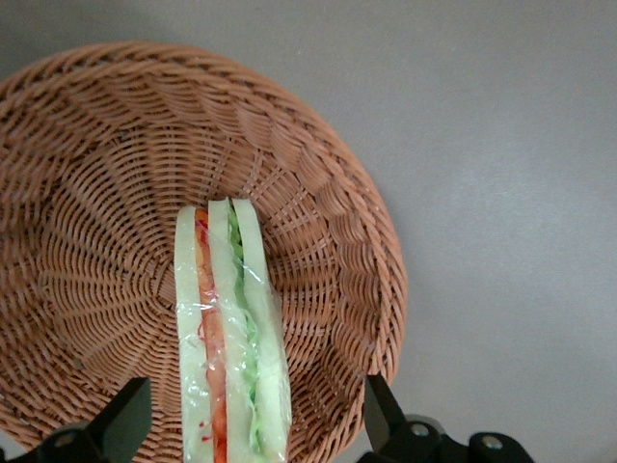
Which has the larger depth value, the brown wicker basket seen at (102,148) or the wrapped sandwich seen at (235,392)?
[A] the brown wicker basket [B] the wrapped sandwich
A
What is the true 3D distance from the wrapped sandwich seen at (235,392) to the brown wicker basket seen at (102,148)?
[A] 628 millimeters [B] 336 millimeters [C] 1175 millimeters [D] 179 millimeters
D
